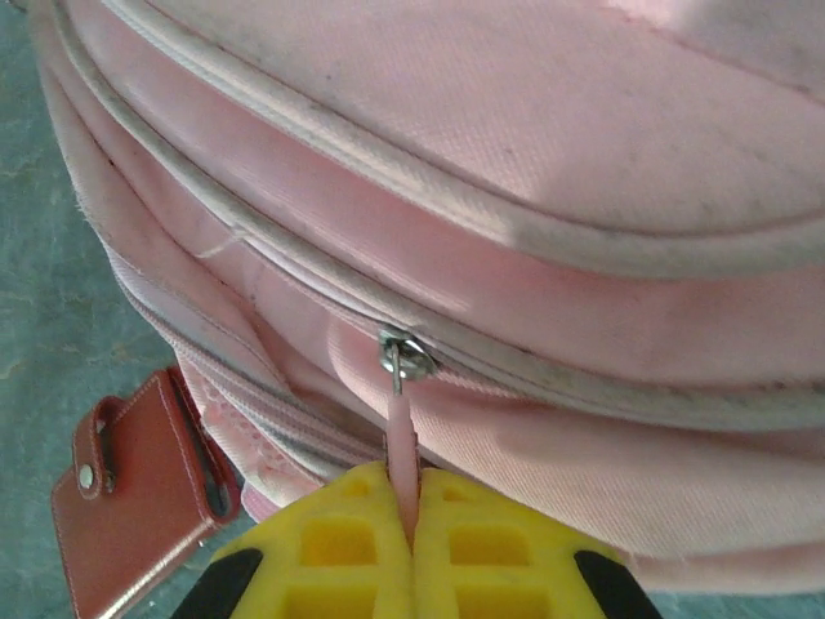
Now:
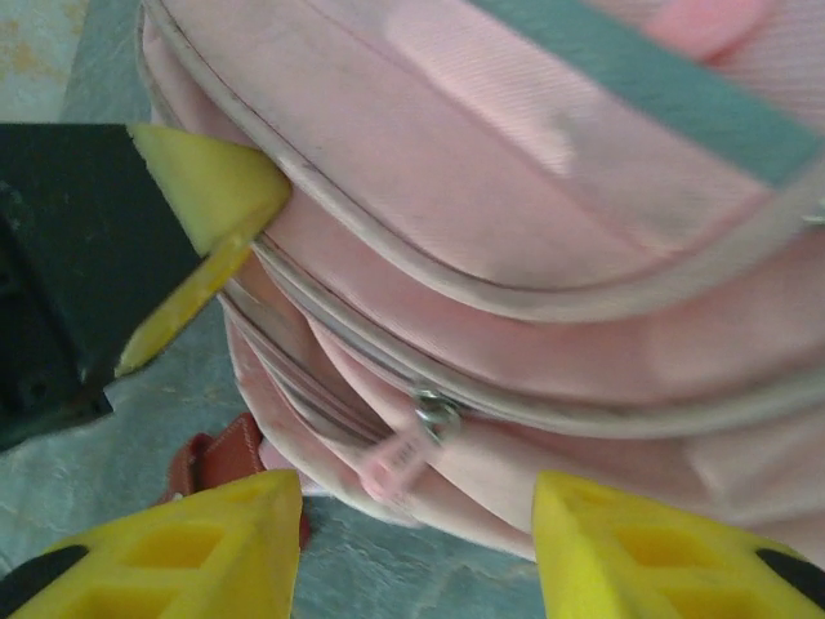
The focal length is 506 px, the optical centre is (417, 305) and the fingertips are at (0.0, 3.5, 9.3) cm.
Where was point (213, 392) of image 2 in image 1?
[121, 349]
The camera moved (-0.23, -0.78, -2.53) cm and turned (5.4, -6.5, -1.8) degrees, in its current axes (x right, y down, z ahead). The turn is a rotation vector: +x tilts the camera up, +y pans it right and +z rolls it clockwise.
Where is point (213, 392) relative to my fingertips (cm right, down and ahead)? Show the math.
In image 1: (121, 349)
Lens distortion: small
With the camera's turn undone = (121, 349) rotated by (-5.4, 6.5, 1.8) degrees = (189, 386)
Shift in x = 189 - 213 = -24 px
Pixels from centre = 189 - 417 = -228 px
Depth = (focal length · move right - pixels from centre · move ahead) / shift = (506 · (-0.23) - (-228) · (-2.53)) / (-24) = (-116.38 - 576.84) / (-24) = -693.22 / (-24) = 28.9 cm
Right of the camera ≈ -11.8 cm
Down from the camera ≈ 5.0 cm
Offset = (right, down, depth) - fingertips = (-11.8, 5.0, 28.9) - (0.0, 3.5, 9.3) = (-11.8, 1.5, 19.6) cm
Between the fingers? no
